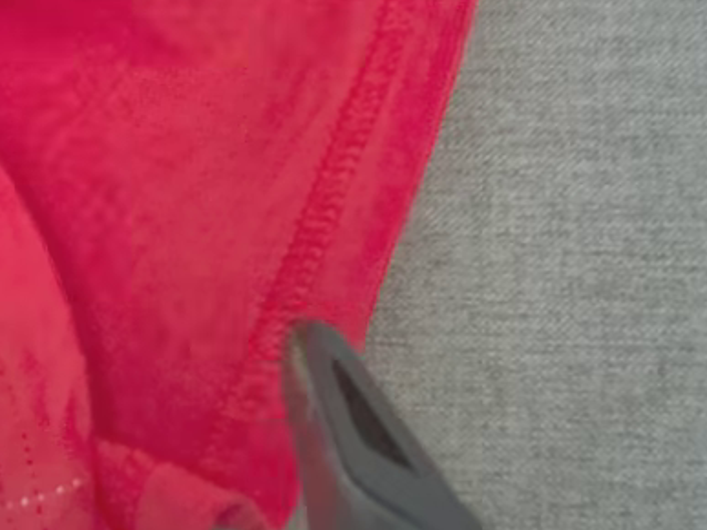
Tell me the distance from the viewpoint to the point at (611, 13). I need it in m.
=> The depth is 0.165 meters.
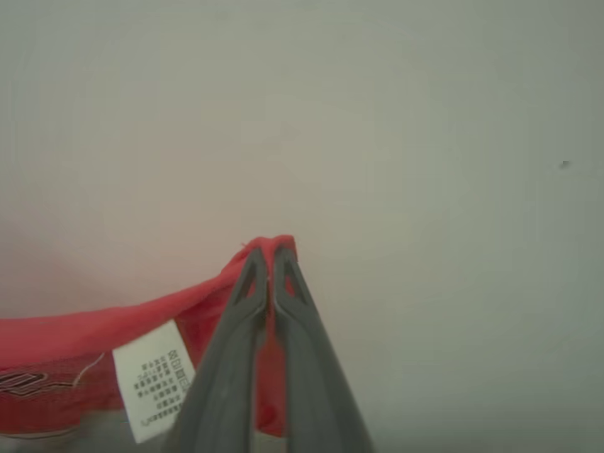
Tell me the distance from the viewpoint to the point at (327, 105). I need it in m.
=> The depth is 0.262 meters.
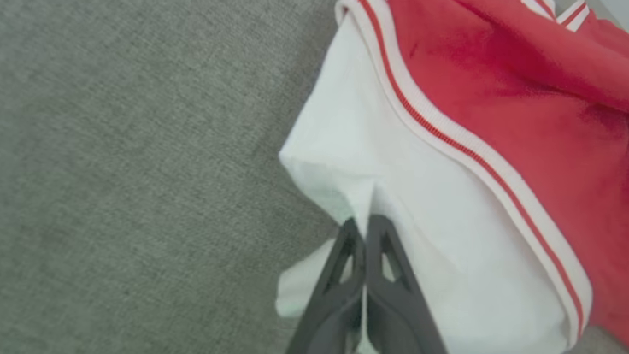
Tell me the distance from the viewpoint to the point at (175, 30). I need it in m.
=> The depth is 0.138 meters.
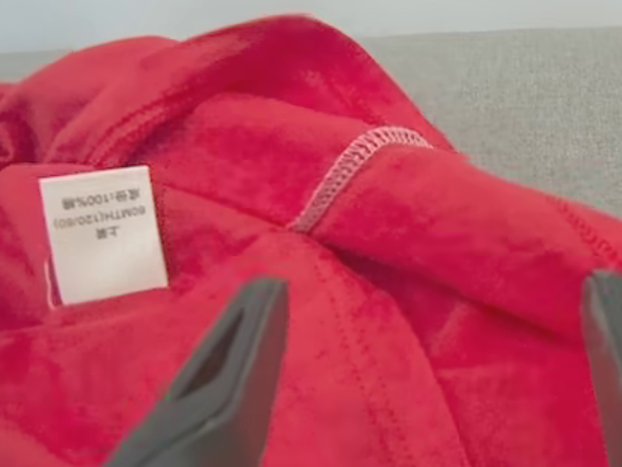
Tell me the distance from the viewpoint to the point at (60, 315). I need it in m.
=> The depth is 0.201 meters.
